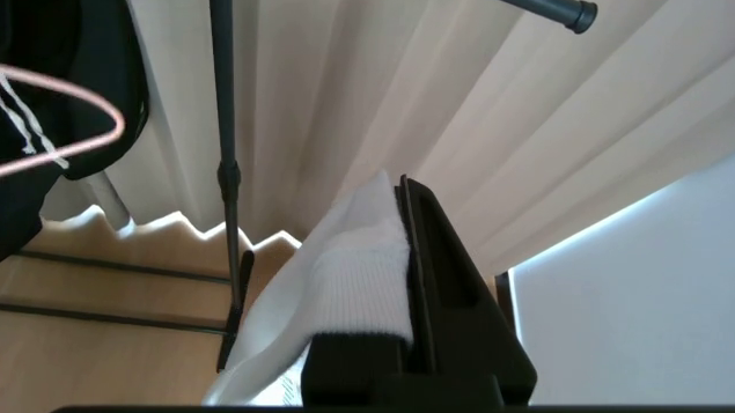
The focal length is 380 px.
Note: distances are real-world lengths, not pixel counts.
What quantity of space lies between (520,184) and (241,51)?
0.684m

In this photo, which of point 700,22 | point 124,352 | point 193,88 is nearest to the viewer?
point 700,22

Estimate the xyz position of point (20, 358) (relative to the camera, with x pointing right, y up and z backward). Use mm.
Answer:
(-931, -407, -983)

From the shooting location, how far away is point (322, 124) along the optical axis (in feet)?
2.671

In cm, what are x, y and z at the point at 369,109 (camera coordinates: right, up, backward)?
(0.4, 19.5, -75.2)

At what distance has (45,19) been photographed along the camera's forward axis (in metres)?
0.469

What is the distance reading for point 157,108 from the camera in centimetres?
79.3

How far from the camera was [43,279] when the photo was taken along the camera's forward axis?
108.0cm

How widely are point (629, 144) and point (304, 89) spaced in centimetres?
66.0

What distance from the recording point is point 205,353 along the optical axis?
1.128 m

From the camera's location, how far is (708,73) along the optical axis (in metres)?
0.615

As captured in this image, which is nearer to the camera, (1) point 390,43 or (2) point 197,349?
(1) point 390,43

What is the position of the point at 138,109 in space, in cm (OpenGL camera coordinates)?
(-43.2, 18.3, -69.7)

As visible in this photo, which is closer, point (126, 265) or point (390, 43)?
point (390, 43)

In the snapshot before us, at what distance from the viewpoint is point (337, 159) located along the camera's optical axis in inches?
36.39

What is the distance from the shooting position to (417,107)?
2.404 ft

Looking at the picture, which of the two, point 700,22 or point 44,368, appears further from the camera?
point 44,368

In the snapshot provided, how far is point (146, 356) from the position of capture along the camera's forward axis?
1075 mm

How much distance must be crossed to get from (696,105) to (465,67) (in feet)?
1.380

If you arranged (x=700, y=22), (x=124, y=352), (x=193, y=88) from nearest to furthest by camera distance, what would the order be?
1. (x=700, y=22)
2. (x=193, y=88)
3. (x=124, y=352)

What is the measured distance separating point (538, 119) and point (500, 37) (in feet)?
0.694

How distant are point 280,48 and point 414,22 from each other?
0.234m

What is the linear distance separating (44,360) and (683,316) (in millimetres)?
1591
